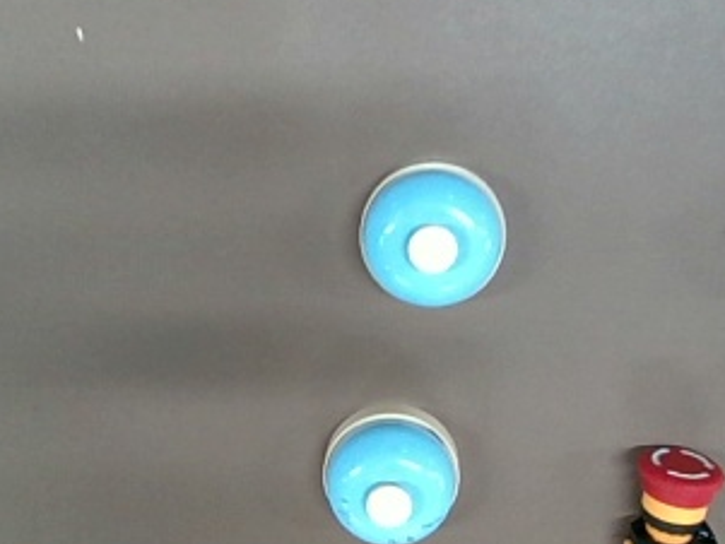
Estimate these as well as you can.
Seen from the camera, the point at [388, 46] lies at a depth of 40.0 cm.
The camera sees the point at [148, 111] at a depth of 41.3 cm.
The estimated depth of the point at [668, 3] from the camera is 38.7 cm.
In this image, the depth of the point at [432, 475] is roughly 41.2 cm.
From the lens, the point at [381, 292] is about 42.3 cm away.
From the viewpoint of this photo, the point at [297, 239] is 42.1 cm away.
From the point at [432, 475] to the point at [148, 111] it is 20.3 cm.
